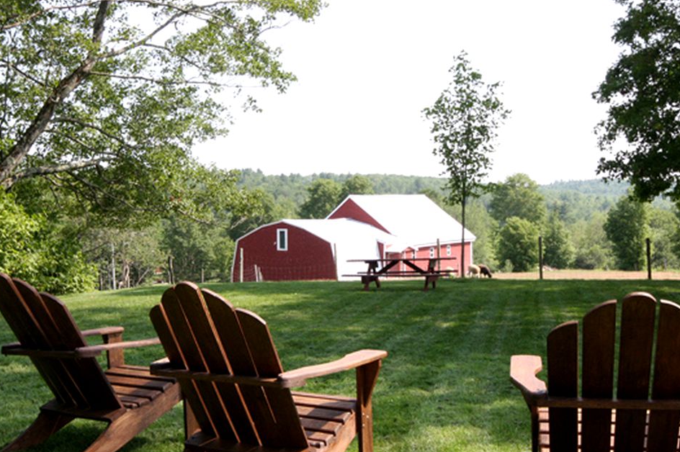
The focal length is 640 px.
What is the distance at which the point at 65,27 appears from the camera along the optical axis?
16.2m

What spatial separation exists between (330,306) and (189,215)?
873 centimetres

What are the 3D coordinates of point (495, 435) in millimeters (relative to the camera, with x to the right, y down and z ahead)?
(1076, 1455, 4323)

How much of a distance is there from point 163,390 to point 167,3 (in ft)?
48.4

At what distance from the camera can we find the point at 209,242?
7777cm

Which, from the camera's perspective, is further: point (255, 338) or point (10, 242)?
point (10, 242)

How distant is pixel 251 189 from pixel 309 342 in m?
14.5

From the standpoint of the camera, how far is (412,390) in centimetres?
563

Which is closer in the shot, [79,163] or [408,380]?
[408,380]

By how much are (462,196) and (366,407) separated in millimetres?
20052

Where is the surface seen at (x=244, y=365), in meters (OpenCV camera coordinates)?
(-0.45, 0.66, 2.98)

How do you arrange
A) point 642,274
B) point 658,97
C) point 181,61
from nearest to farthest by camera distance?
point 658,97 < point 181,61 < point 642,274

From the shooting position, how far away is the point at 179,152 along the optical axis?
1908cm

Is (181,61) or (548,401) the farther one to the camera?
(181,61)

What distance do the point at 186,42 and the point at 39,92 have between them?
13.7 feet

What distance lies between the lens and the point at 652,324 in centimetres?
252

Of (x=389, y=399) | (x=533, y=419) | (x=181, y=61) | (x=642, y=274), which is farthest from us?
(x=642, y=274)

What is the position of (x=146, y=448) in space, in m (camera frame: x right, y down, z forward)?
(-1.27, 1.47, 4.19)

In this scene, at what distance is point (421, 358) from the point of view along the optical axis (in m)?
7.09

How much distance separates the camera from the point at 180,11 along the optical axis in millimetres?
16872

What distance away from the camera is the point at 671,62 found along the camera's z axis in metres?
13.6

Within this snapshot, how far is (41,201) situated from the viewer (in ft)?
71.3

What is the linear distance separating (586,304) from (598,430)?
32.0 ft
